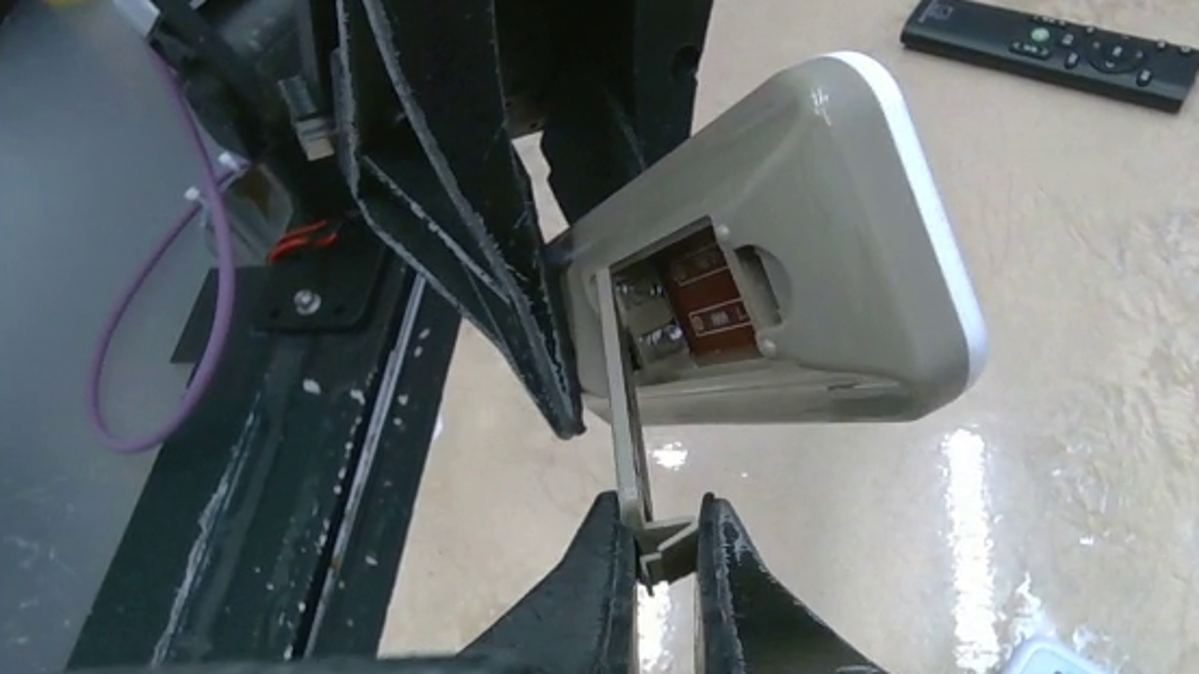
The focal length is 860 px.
Camera-to-remote control at pixel (1143, 72) range (meters)? Digits only.

0.421

Actual length of the remote control at pixel (1143, 72), please. I need it in meters. Digits only.

0.149

